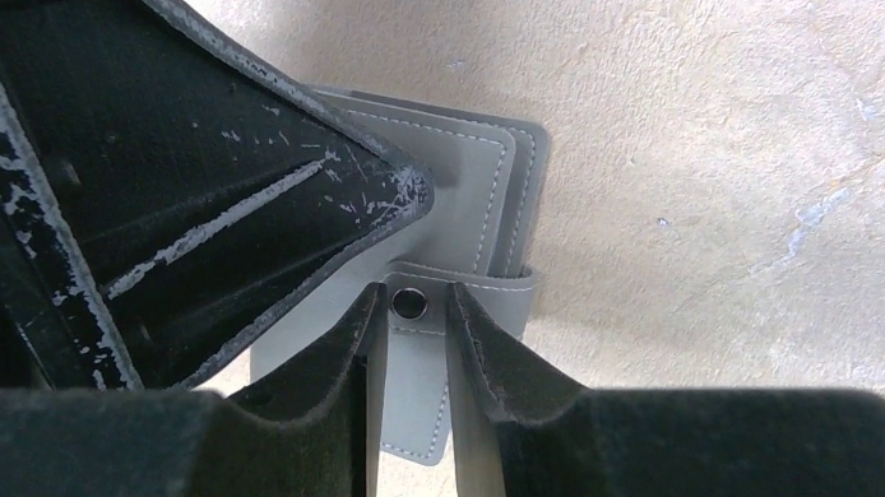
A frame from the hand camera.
[request] The grey card holder @ [483, 152]: nearer than 6 cm to the end effector's fingertips?
[reply] yes
